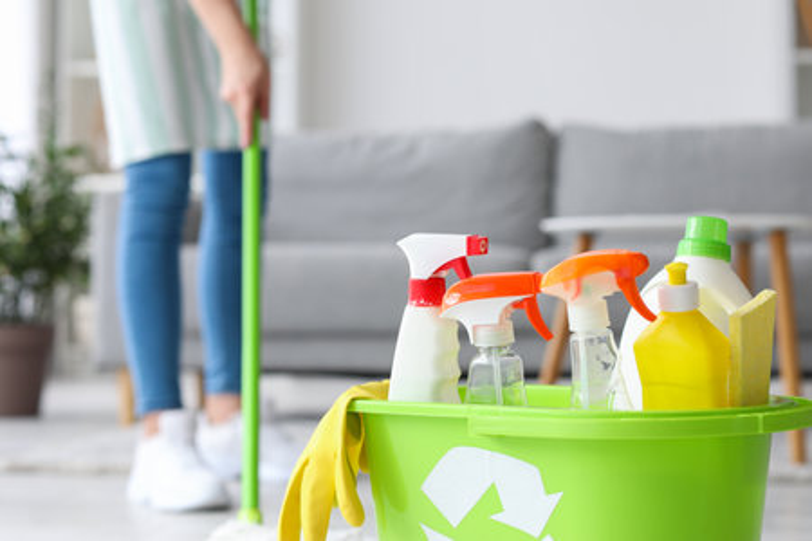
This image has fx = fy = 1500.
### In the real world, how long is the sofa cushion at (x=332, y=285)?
approximately 85 centimetres

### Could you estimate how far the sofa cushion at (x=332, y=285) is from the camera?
approximately 369 centimetres

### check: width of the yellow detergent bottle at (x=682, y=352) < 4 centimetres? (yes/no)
no

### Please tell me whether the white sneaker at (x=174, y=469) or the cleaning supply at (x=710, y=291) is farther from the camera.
the white sneaker

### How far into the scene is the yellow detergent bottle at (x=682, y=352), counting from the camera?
approximately 144 centimetres

